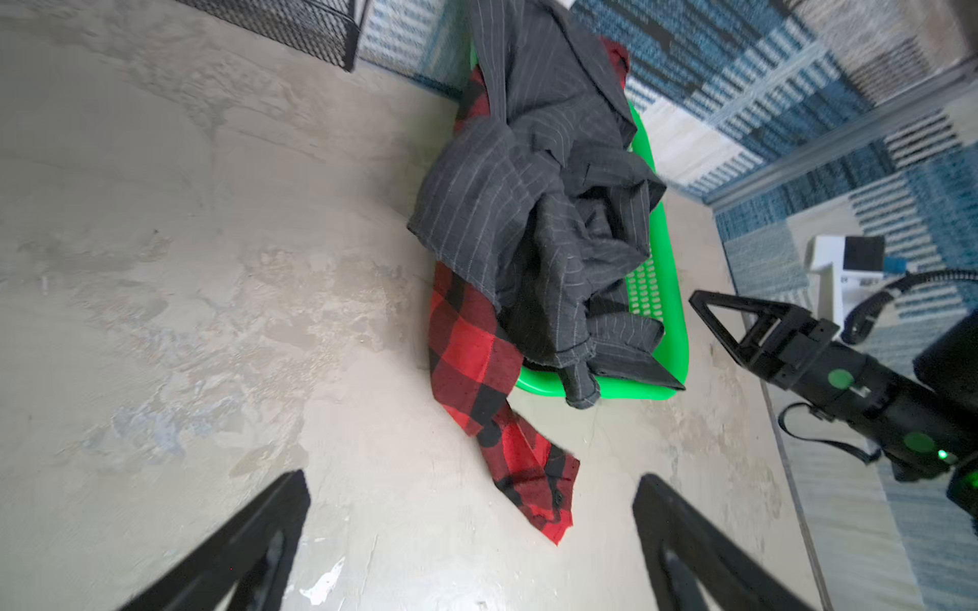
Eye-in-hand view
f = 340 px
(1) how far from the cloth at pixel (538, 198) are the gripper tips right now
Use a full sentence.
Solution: Distance from the claw tips to the cloth at pixel (538, 198) is estimated at 10.1 in.
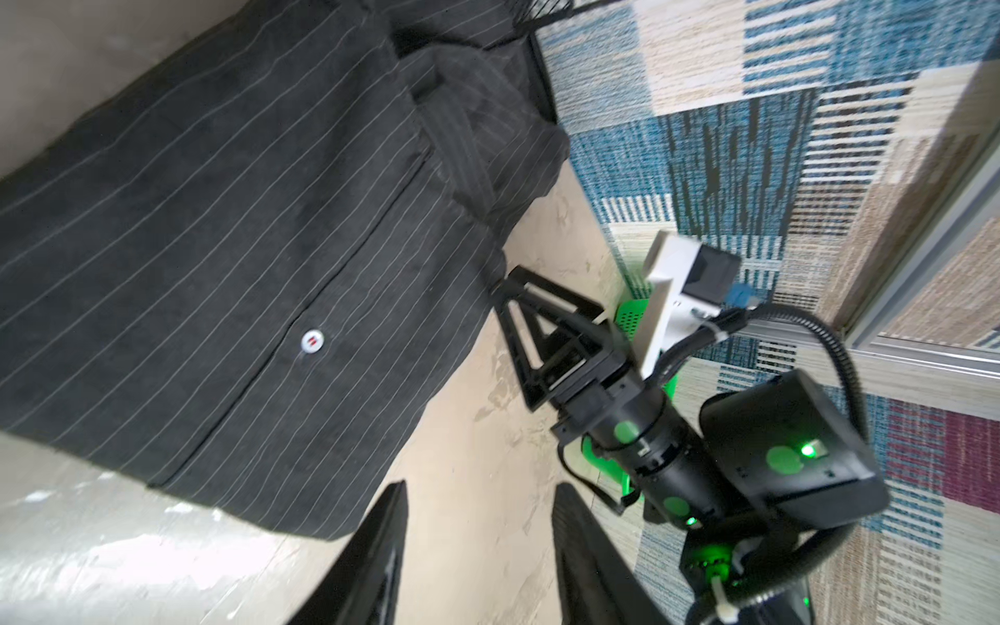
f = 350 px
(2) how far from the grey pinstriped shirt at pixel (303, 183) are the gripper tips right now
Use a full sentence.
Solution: Distance from the claw tips to the grey pinstriped shirt is estimated at 6.3 in.
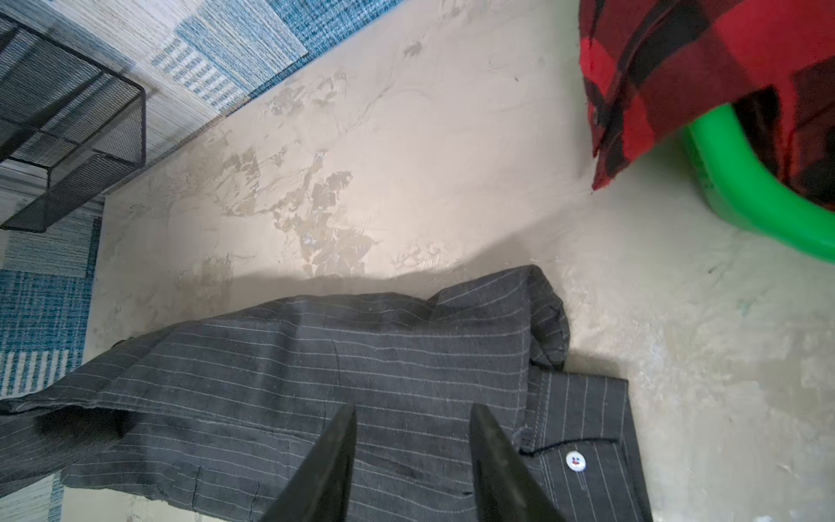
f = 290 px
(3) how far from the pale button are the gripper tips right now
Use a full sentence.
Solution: Distance from the claw tips to the pale button is estimated at 6.6 in.
